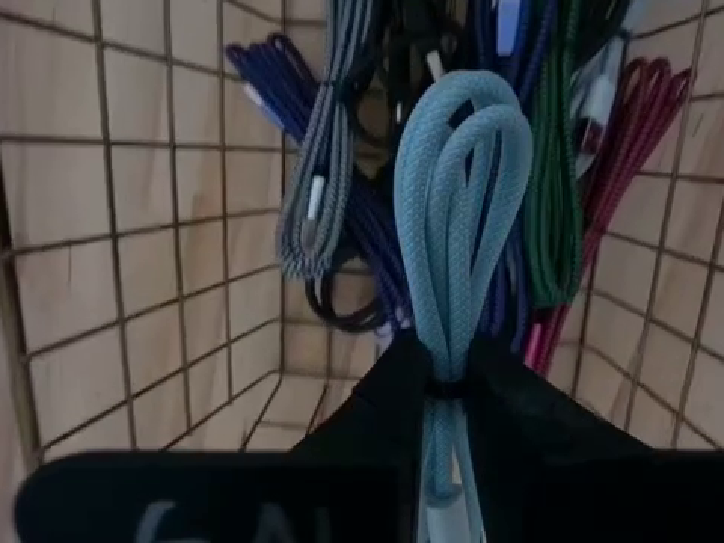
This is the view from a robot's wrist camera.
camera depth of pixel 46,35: 9.5in
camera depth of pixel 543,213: 6.9in
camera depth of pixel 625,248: 8.7in
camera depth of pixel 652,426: 9.4in
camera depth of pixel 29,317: 11.1in
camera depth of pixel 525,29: 6.0in
